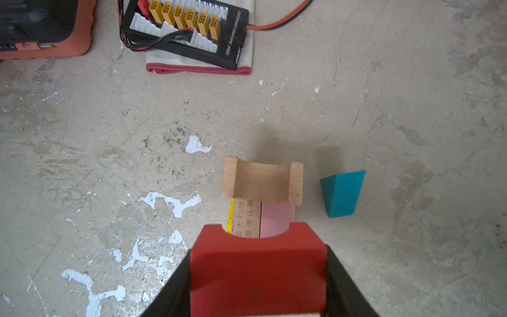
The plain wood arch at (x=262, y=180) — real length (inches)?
Somewhere around 2.3 inches.

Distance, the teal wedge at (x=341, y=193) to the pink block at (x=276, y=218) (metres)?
It's about 0.073 metres.

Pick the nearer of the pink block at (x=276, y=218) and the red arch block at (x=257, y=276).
The red arch block is closest.

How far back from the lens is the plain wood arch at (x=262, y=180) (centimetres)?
Roughly 13.8 centimetres from the viewpoint.

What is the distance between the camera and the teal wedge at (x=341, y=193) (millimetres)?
Maybe 178 millimetres.

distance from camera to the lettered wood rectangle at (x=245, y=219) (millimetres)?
Close to 154 millimetres.

